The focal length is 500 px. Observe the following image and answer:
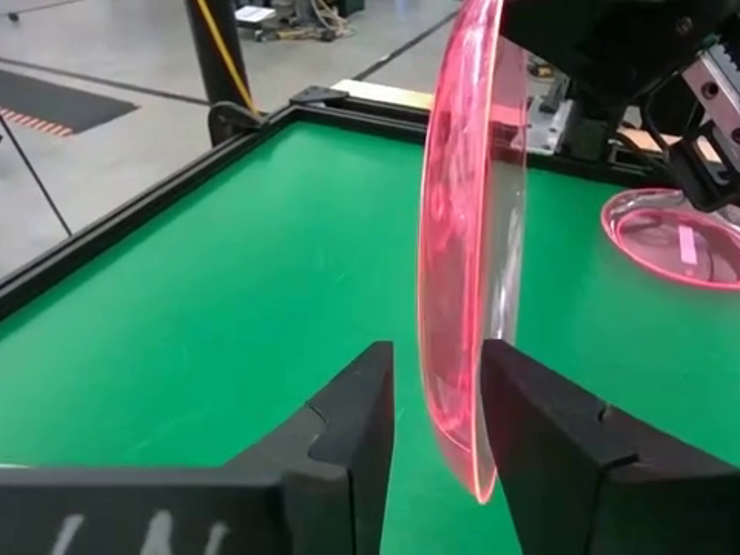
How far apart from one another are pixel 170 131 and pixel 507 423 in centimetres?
290.3

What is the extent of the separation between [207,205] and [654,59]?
1.343 ft

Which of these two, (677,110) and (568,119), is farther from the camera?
(568,119)

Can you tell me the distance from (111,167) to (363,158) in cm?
218.9

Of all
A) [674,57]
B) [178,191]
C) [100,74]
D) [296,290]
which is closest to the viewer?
[674,57]

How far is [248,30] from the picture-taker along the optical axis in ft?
13.480

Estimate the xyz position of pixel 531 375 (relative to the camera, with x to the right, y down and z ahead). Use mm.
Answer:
(28, 17, 85)

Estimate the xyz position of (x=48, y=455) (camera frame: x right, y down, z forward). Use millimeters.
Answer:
(-181, 101, 284)

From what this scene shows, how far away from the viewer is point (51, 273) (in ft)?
1.317

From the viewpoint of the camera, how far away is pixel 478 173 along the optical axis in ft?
0.363

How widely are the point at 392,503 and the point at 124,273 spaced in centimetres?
28.8

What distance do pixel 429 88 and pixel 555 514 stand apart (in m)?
3.396

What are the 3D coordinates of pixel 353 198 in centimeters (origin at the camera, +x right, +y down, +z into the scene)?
(-1.6, -8.0, 50.6)

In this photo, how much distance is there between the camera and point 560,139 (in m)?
0.558

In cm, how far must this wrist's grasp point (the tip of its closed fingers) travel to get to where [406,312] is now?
26.8

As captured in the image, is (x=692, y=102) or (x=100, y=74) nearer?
(x=692, y=102)

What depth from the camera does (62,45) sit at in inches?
148.92

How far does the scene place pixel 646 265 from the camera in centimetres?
41.8

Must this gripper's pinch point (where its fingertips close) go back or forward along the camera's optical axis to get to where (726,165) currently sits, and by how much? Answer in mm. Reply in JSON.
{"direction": "forward", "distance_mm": 78}

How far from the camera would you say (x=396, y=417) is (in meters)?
0.305

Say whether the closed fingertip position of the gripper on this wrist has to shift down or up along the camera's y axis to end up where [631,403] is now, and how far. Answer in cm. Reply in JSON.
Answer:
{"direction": "down", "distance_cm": 6.0}

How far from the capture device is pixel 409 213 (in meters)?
0.483

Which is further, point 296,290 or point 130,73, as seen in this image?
point 130,73

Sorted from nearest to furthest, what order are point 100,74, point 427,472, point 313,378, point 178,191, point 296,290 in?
1. point 427,472
2. point 313,378
3. point 296,290
4. point 178,191
5. point 100,74

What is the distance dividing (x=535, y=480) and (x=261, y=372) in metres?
0.278

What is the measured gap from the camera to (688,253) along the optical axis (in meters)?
0.433

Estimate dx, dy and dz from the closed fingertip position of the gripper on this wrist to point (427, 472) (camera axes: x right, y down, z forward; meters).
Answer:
(0.018, 0.088, 0.167)
